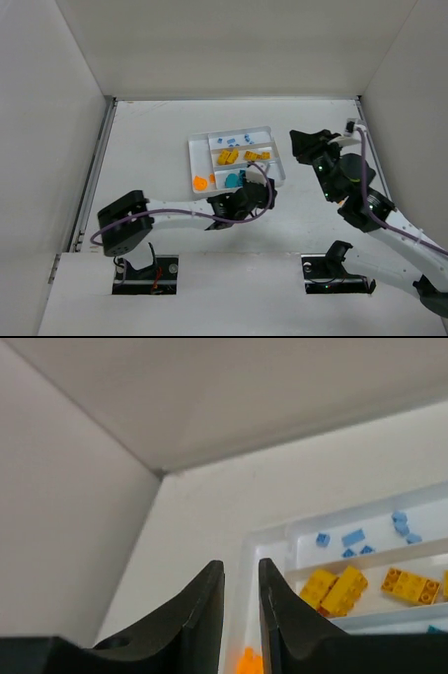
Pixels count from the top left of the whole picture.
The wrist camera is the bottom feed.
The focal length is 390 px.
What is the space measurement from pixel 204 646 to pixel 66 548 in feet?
2.726

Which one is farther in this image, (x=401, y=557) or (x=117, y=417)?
(x=117, y=417)

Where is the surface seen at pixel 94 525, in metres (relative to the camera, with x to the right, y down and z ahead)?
(-0.293, 0.043, 0.908)

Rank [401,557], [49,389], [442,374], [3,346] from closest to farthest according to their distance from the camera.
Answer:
[401,557] → [442,374] → [3,346] → [49,389]

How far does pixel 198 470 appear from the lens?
90.2 cm

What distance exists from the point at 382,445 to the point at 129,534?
63.4 cm

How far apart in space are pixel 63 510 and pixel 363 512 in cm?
62.5

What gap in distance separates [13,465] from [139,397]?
0.920 feet

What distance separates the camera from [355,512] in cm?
53.9

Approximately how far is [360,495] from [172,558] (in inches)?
15.12

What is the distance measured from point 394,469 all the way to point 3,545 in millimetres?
702

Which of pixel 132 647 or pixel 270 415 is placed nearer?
pixel 132 647

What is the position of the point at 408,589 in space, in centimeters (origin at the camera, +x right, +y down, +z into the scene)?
(21.3, 9.7, 43.2)

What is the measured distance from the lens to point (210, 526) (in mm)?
759

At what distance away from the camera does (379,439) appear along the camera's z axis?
2.026ft

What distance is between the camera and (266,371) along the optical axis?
2.229ft

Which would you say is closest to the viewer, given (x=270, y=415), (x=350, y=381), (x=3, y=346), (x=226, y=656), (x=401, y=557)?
(x=401, y=557)

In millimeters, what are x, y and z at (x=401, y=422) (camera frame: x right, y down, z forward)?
(287, -135, 610)

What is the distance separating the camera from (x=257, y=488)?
0.738 meters

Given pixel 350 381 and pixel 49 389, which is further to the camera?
pixel 49 389

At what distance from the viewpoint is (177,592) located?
710 millimetres

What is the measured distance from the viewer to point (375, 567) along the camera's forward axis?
0.493 meters

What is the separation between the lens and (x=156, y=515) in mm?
904
